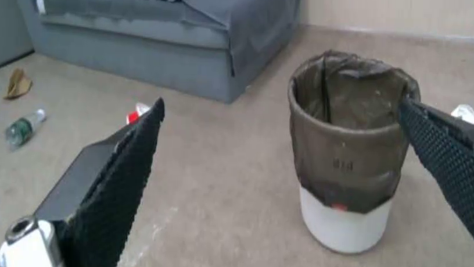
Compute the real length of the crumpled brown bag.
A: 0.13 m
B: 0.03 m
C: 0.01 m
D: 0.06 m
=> A
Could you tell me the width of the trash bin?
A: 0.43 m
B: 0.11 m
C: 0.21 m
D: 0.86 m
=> C
